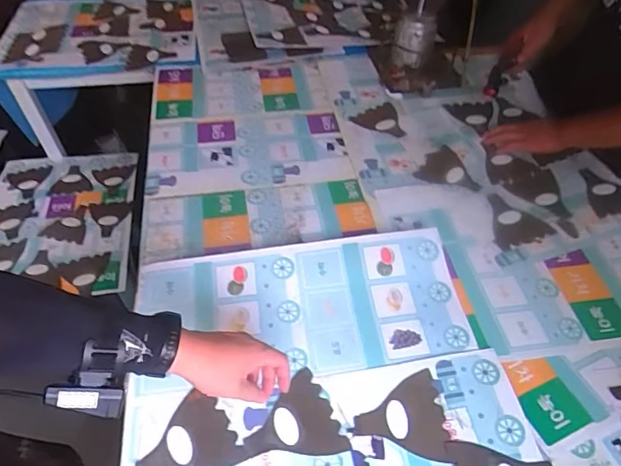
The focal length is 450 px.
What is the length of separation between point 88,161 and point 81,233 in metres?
0.287

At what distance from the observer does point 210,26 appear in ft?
4.688

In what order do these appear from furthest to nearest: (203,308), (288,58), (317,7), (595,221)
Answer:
(317,7)
(288,58)
(595,221)
(203,308)

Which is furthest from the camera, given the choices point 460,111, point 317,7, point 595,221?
point 317,7

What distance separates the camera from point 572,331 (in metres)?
0.708

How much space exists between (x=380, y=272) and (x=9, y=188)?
1111 mm

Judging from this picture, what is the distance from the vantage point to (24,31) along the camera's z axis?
129.4 cm

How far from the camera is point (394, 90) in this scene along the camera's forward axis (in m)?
1.130

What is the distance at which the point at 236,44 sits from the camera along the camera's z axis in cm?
122.1

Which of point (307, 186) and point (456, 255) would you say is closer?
point (456, 255)

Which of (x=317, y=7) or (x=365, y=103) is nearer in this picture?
(x=365, y=103)

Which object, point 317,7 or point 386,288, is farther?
point 317,7

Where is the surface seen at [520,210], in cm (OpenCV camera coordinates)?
(40.5, -4.4, 86.6)

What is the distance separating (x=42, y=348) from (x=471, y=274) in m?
0.637

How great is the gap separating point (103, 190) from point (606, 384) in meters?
1.251

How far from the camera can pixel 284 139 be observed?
1024 mm

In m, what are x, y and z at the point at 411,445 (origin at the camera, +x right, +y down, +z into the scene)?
(0.135, 0.283, 0.596)

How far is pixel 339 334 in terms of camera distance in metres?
0.698

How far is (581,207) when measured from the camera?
0.873 meters

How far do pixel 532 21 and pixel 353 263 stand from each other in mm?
664

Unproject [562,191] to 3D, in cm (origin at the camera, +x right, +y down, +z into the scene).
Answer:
(50.5, -8.3, 89.8)

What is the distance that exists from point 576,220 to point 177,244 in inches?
29.22

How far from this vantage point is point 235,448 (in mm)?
588
